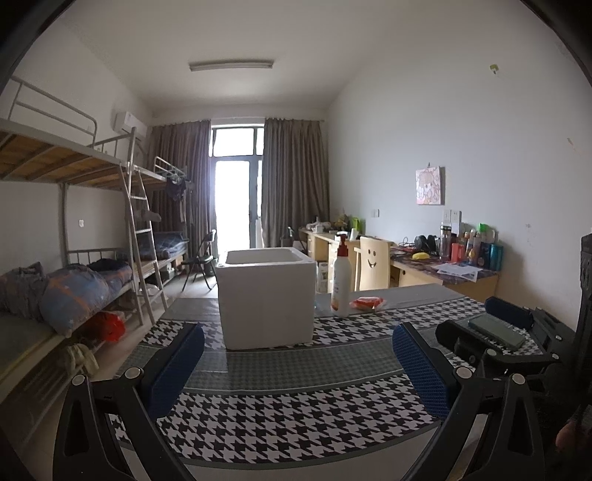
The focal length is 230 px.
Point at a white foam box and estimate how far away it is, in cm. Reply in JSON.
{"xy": [266, 288], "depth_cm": 37.9}
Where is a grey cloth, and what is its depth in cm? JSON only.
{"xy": [295, 172], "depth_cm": 385.4}
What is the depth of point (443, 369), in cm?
6.7
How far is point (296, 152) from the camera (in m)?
3.79
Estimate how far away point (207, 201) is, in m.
3.61
